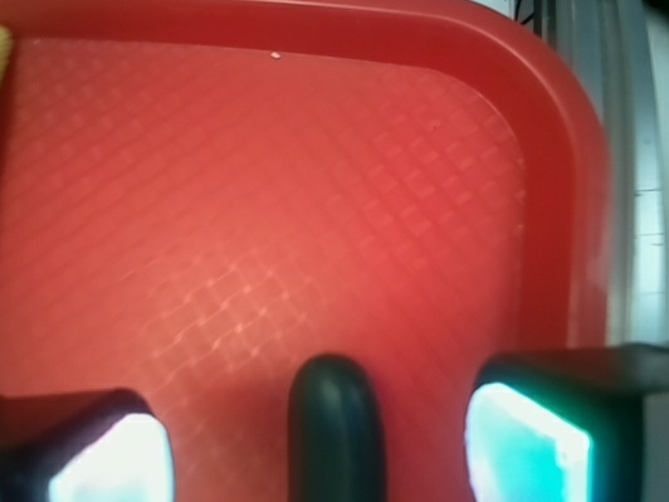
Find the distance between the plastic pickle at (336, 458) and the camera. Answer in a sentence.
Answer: In this image, the depth of the plastic pickle at (336, 458) is roughly 9.3 cm.
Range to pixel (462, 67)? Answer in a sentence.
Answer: The photo places pixel (462, 67) at a depth of 13.8 cm.
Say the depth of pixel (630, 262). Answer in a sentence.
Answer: The distance from the camera to pixel (630, 262) comes out to 11.6 cm.
